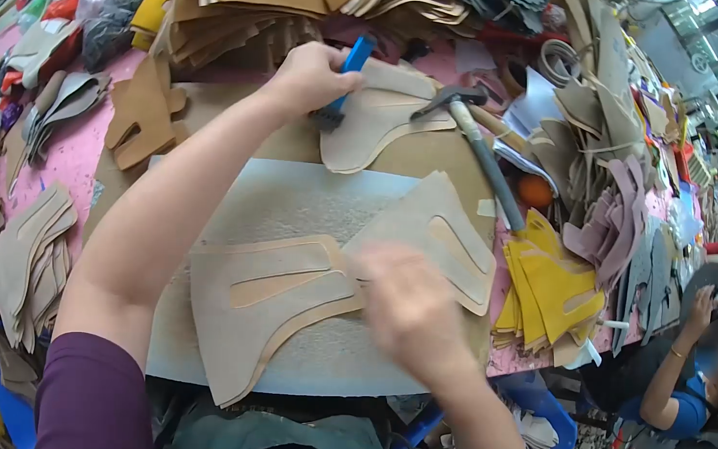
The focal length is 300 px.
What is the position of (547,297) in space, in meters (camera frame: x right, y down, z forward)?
(0.280, 0.099, 0.365)

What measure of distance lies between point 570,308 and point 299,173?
433mm

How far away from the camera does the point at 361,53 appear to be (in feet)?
0.97

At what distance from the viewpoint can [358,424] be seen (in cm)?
27.5

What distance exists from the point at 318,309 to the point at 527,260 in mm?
292

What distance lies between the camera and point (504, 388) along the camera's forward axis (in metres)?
0.55

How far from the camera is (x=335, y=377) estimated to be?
0.972 ft

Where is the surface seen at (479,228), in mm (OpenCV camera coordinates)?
(165, 3, 384)

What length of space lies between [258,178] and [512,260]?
342 millimetres

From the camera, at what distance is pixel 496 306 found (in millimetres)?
411

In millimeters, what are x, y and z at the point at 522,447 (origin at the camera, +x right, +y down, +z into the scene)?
(204, 259, 242)

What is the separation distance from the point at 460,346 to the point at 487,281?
0.15m

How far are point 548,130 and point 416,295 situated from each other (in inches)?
14.20

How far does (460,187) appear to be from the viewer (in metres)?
0.38

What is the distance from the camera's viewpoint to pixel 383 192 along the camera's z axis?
1.088 ft

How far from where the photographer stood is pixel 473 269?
355 millimetres

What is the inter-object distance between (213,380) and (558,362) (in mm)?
542

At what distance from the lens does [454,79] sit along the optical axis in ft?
1.46
